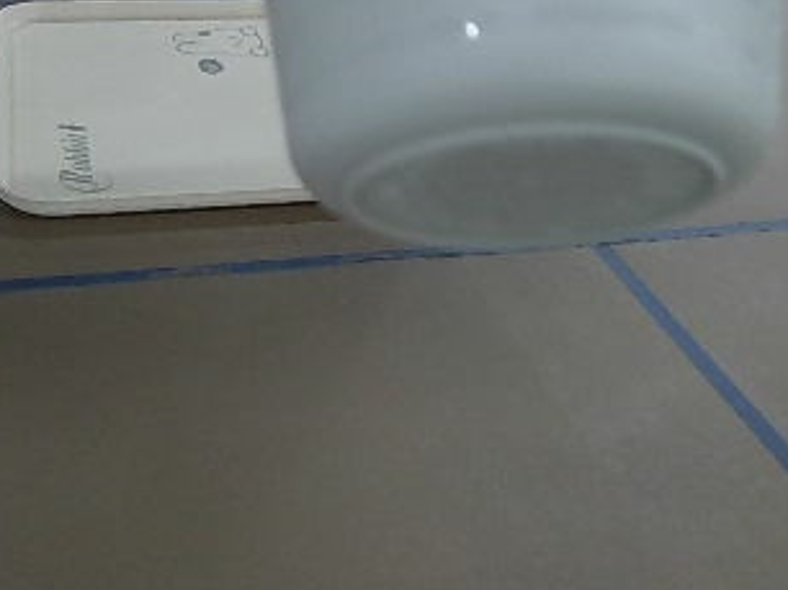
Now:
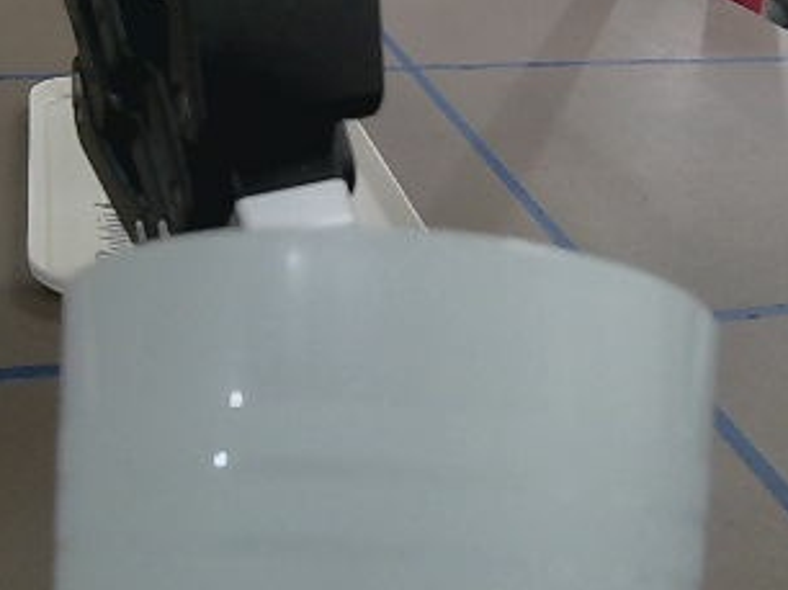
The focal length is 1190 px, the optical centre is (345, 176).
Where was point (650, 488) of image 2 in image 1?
moved
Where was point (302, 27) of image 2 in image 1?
moved
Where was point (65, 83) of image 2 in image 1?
[31, 6]
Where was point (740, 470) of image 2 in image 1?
[696, 379]
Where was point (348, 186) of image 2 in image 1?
moved
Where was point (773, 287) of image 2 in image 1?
[736, 207]
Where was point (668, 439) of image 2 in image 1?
moved
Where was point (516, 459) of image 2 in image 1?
moved
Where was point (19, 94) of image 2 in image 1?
out of view
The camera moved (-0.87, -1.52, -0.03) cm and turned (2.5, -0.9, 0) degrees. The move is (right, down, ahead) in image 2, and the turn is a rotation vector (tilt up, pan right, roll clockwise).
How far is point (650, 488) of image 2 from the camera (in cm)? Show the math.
Same point in image 1: it moved, so can't triangulate
Depth ≈ 14.8 cm
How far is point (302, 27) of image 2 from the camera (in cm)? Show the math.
Same point in image 1: it moved, so can't triangulate
Depth ≈ 18.0 cm
